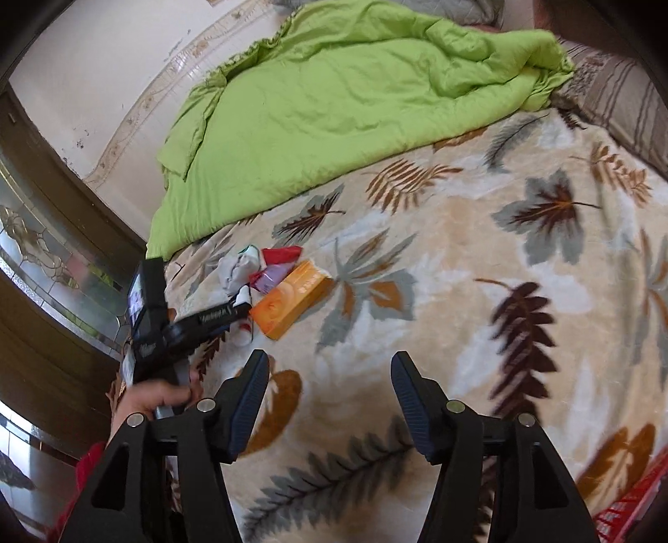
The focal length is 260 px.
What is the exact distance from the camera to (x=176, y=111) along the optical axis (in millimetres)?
647

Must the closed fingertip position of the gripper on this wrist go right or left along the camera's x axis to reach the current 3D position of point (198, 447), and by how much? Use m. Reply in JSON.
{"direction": "left", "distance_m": 0.038}

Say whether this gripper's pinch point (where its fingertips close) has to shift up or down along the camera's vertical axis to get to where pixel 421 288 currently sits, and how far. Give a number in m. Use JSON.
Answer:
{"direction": "up", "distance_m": 0.036}

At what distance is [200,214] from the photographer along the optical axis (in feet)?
1.797

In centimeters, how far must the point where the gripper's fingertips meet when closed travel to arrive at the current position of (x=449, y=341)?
11.2

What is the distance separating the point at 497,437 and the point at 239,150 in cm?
61.9

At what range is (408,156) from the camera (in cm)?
38.2

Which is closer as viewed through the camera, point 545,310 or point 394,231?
point 545,310

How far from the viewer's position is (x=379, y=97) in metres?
0.413

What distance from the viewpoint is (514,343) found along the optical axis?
0.156 m

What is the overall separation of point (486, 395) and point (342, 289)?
0.610 ft

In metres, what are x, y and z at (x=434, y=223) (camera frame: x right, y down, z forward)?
(0.115, -0.071, 0.257)

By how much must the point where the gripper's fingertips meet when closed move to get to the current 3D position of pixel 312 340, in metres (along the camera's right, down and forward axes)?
(-0.019, 0.018, 0.136)

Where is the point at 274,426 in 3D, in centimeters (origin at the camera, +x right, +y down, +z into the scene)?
(-5.3, 13.3, 21.9)

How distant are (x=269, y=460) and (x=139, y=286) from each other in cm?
20.9

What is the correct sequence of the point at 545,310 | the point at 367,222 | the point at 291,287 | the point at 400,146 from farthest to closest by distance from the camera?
the point at 400,146
the point at 367,222
the point at 291,287
the point at 545,310

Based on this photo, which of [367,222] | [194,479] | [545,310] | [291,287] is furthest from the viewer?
[367,222]

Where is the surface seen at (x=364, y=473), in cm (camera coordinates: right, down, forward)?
(2.6, 14.1, 15.6)

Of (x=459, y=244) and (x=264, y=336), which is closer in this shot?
(x=459, y=244)

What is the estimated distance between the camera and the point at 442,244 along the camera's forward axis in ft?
0.789

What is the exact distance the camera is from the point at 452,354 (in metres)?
0.181

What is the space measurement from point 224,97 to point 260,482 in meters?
0.773

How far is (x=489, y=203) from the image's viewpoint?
245 mm

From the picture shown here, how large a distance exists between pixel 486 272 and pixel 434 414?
0.583 feet

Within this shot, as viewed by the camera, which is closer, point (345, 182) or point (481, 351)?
point (481, 351)

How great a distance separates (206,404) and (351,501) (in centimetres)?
15.5

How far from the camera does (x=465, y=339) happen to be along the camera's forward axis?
182 mm
